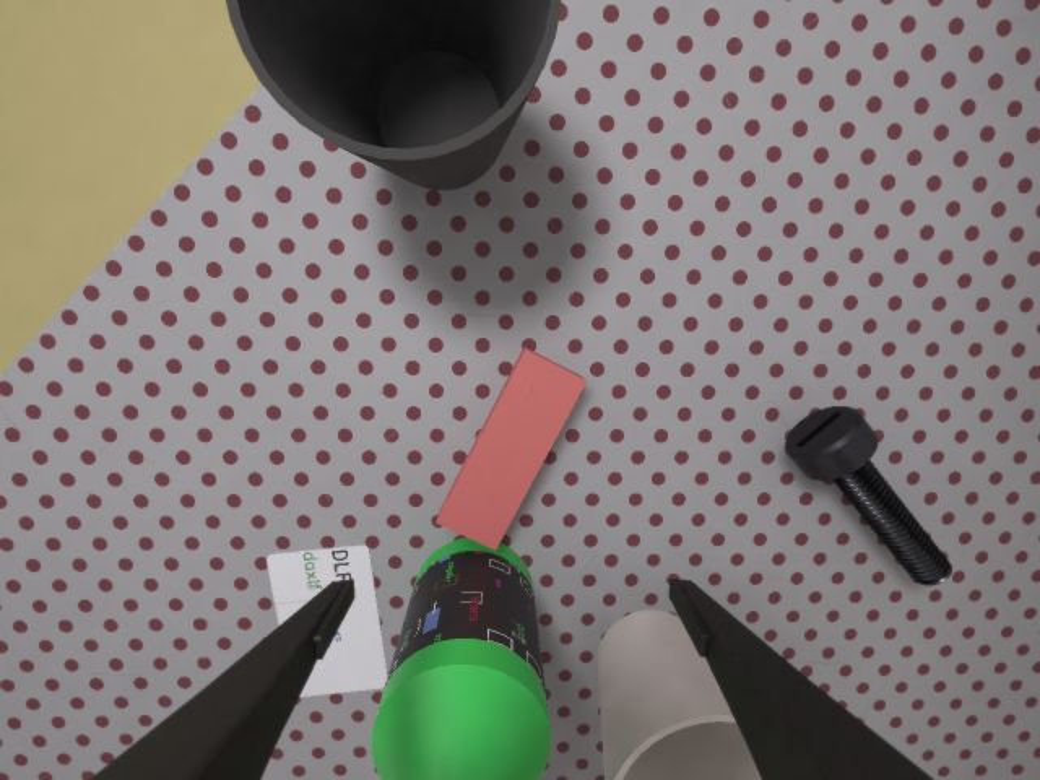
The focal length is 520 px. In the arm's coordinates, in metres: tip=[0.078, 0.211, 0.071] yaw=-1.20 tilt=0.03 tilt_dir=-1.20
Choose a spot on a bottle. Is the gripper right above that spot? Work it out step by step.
Bottle: at (465, 673)
Spot straight below the gripper: (506, 459)
Offset right in the image ≈ -0.015 m
Offset up in the image ≈ -0.051 m
Image right, in the arm's axes = (cos(yaw), sin(yaw)) = (cos(-1.20), sin(-1.20)) = (0.362, -0.932)
Image up, in the arm's axes = (-sin(yaw), cos(yaw)) = (0.932, 0.362)
Move = offset right · image right + offset up · image up = -0.015 · (0.362, -0.932) + (-0.051) · (0.932, 0.362) = (-0.053, -0.004) m
Target = tip + move = (0.078, 0.211) + (-0.053, -0.004) = (0.025, 0.207) m
Length of the move = √((-0.053)² + (-0.004)²) = 0.053 m
Lined up (within 0.02 m)? 0.053 ≥ 0.02, so no
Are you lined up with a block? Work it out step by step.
Block: at (511, 449)
Spot straight below the gripper: (506, 459)
Offset right in the image ≈ 0.002 m
Offset up in the image ≈ 0.005 m
Image right, in the arm's axes = (cos(yaw), sin(yaw)) = (cos(-1.20), sin(-1.20)) = (0.362, -0.932)
Image up, in the arm's axes = (-sin(yaw), cos(yaw)) = (0.932, 0.362)
Move = offset right · image right + offset up · image up = 0.002 · (0.362, -0.932) + 0.005 · (0.932, 0.362) = (0.005, 0.000) m
Target = tip + move = (0.078, 0.211) + (0.005, 0.000) = (0.083, 0.211) m
Length of the move = √(0.005² + 0.000²) = 0.005 m
Lined up (within 0.02 m)? 0.005 < 0.02, so yes
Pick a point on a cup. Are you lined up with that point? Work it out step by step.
Cup: at (663, 701)
Spot straight below the gripper: (506, 459)
Offset right in the image ≈ 0.064 m
Offset up in the image ≈ -0.087 m
Image right, in the arm's axes = (cos(yaw), sin(yaw)) = (cos(-1.20), sin(-1.20)) = (0.362, -0.932)
Image up, in the arm's axes = (-sin(yaw), cos(yaw)) = (0.932, 0.362)
Move = offset right · image right + offset up · image up = 0.064 · (0.362, -0.932) + (-0.087) · (0.932, 0.362) = (-0.058, -0.091) m
Target = tip + move = (0.078, 0.211) + (-0.058, -0.091) = (0.020, 0.120) m
Length of the move = √((-0.058)² + (-0.091)²) = 0.108 m
Lined up (within 0.02 m)? 0.108 ≥ 0.02, so no
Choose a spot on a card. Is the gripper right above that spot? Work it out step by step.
Card: at (359, 628)
Spot straight below the gripper: (506, 459)
Offset right in the image ≈ -0.080 m
Offset up in the image ≈ -0.101 m
Image right, in the arm's axes = (cos(yaw), sin(yaw)) = (cos(-1.20), sin(-1.20)) = (0.362, -0.932)
Image up, in the arm's axes = (-sin(yaw), cos(yaw)) = (0.932, 0.362)
Move = offset right · image right + offset up · image up = -0.080 · (0.362, -0.932) + (-0.101) · (0.932, 0.362) = (-0.123, 0.038) m
Target = tip + move = (0.078, 0.211) + (-0.123, 0.038) = (-0.045, 0.249) m
Length of the move = √((-0.123)² + 0.038²) = 0.129 m
Lined up (within 0.02 m)? 0.129 ≥ 0.02, so no
